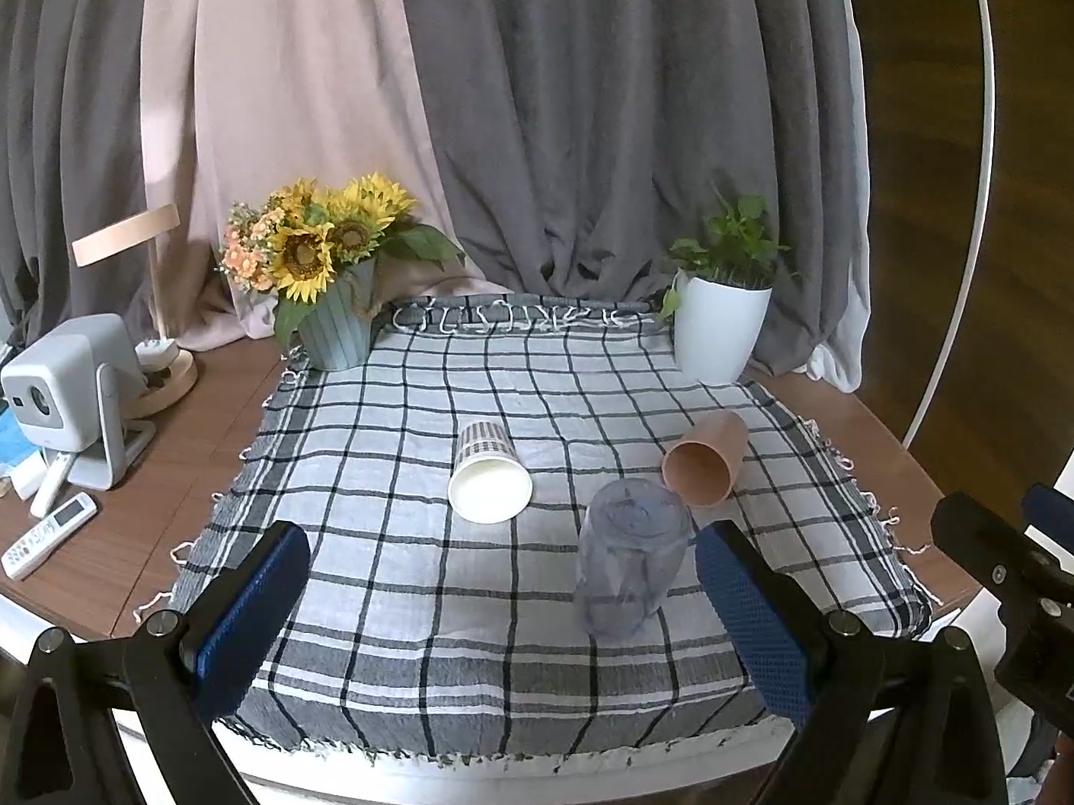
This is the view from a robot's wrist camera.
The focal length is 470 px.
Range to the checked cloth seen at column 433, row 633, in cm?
32.0 cm, roughly.
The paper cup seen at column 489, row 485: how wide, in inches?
I'd estimate 2.7 in.
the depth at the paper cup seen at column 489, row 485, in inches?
16.1 in.
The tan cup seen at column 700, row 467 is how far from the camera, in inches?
17.5 in or so.
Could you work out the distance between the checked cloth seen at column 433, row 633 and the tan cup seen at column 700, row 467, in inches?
About 11.9 in.
